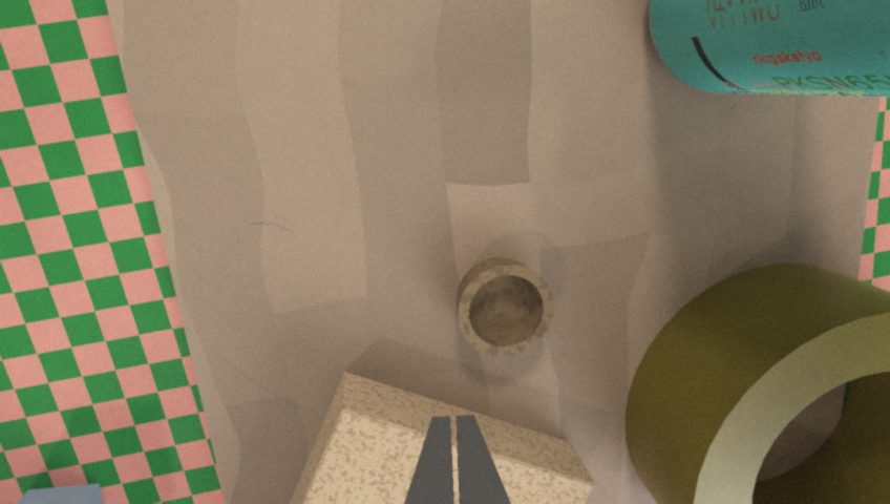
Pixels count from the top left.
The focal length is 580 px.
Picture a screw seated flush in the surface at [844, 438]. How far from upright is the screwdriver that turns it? About 90°
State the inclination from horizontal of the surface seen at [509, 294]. About 0°
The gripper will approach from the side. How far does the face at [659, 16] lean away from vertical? About 0°
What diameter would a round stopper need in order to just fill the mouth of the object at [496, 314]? About 25 mm
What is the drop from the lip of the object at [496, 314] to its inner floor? About 10 mm
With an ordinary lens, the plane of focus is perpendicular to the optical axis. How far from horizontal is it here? About 18°
